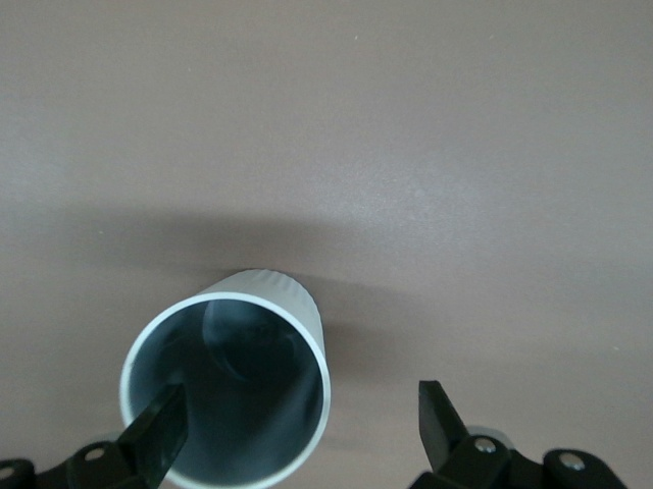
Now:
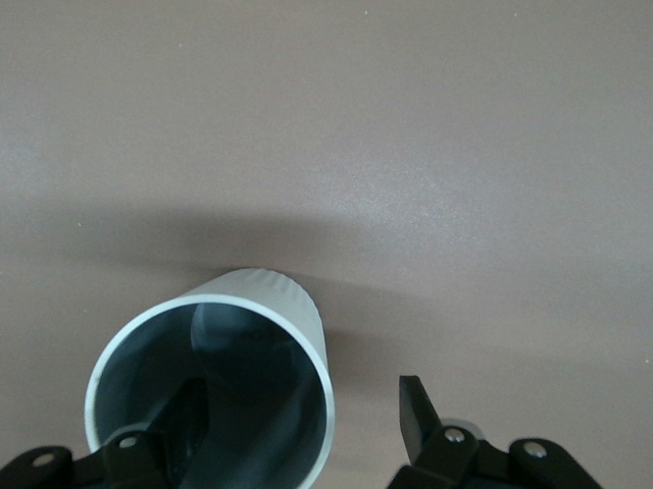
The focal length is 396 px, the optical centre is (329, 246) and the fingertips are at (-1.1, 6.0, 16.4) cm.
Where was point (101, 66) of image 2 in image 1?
[118, 89]
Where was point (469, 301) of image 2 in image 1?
[454, 296]
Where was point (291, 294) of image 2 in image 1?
[292, 292]
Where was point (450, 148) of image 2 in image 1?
[434, 158]
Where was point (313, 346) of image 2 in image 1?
[313, 338]
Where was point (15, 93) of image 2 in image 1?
[43, 115]
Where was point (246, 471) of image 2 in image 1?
[255, 444]
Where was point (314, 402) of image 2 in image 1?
[313, 389]
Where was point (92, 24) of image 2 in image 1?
[109, 52]
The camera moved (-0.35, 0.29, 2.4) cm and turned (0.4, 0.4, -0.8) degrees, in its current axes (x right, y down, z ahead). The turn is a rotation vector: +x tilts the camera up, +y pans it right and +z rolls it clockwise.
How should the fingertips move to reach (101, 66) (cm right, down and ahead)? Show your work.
Match in image 1: (118, 89)
Lens distortion: small
Without the rotation = (118, 89) rotated by (-0.4, -0.4, 0.8) degrees = (117, 89)
Parallax in y = 89 − 66 = 23 px
Pixels from centre = 89 − 246 = -157 px
Depth = (focal length × move down − pixels from centre × move ahead) / parallax = (396 × 0.29 − (-157) × 2.4) / 23 = (114.84 − (-376.8)) / 23 = 491.64 / 23 = 21.4 cm
Right of the camera ≈ -12.5 cm
Down from the camera ≈ -9.8 cm
From the fingertips = (right, down, depth) − fingertips = (-12.5, -9.8, 21.4) − (-1.1, 6.0, 16.4) = (-11.4, -15.8, 5.0) cm
Between the fingers? no
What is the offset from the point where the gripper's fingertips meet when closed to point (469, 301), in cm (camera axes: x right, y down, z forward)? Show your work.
Match in image 1: (454, 296)
Lens distortion: small
Without the rotation = (454, 296) rotated by (-0.4, -0.4, 0.8) degrees = (450, 300)
Parallax in x = 450 − 469 = -19 px
Pixels from centre = 450 − 329 = 121 px
Depth = (focal length × move right − pixels from centre × move ahead) / parallax = (396 × (-0.35) − 121 × 2.4) / (-19) = (-138.6 − 290.4) / (-19) = -429 / (-19) = 22.6 cm
Right of the camera = (x − centre x) × depth / focal length = (469 − 329) × 22.6 / 396 = 8.0 cm
Down from the camera = (y − centre y) × depth / focal length = (301 − 246) × 22.6 / 396 = 3.1 cm
From the fingertips = (right, down, depth) − fingertips = (8.0, 3.1, 22.6) − (-1.1, 6.0, 16.4) = (9.1, -2.9, 6.2) cm
Between the fingers? no
